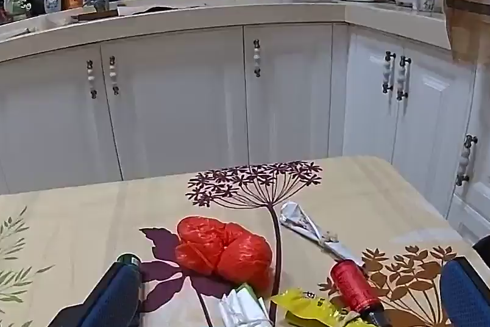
The estimated width of the red plastic bag located at column 220, row 249 is 5cm.
The distance between the camera and the red plastic bag located at column 220, row 249 comes out to 30cm.
